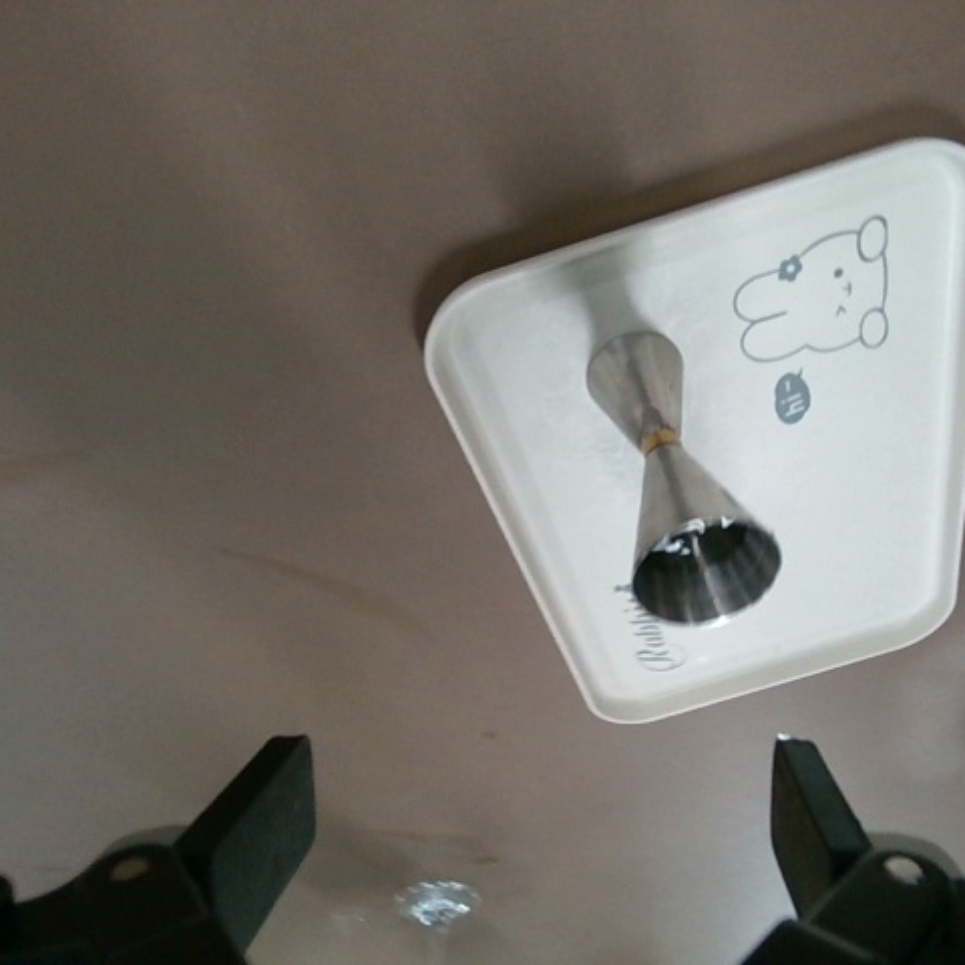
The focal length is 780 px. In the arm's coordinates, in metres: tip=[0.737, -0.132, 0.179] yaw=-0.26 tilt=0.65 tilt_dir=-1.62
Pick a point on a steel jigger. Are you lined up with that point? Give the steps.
Steel jigger: at (674, 501)
Where the gripper would land if lowered straight down: (483, 345)
Error right in the image ≈ 0.050 m
Error up in the image ≈ -0.002 m
Image right, in the arm's axes = (cos(yaw), sin(yaw)) = (cos(-0.26), sin(-0.26)) = (0.966, -0.257)
Image up, in the arm's axes = (-sin(yaw), cos(yaw)) = (0.257, 0.966)
Move = error right * image right + error up * image up = 0.050 * (0.966, -0.257) + (-0.002) * (0.257, 0.966) = (0.048, -0.015) m
New position = tip + move = (0.737, -0.132) + (0.048, -0.015) = (0.785, -0.147) m
Distance to move = sqrt(0.048^2 + (-0.015)^2) = 0.050 m
Lined up (within 0.02 m)? 0.050 >= 0.02, so no
